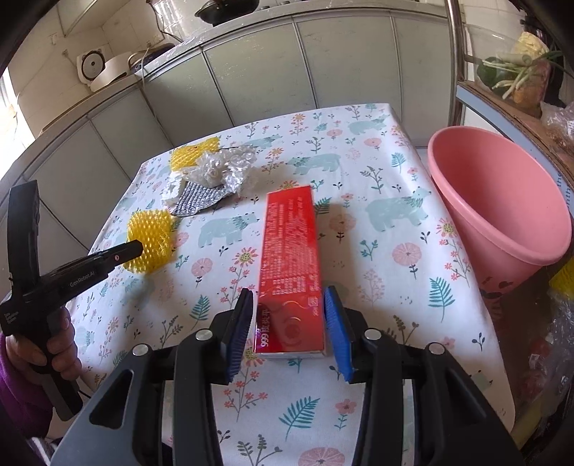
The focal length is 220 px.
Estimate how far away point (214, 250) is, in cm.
20.3
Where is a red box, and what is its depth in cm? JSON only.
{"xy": [290, 326], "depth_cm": 11.5}
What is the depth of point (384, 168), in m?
0.215
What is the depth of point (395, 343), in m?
0.069
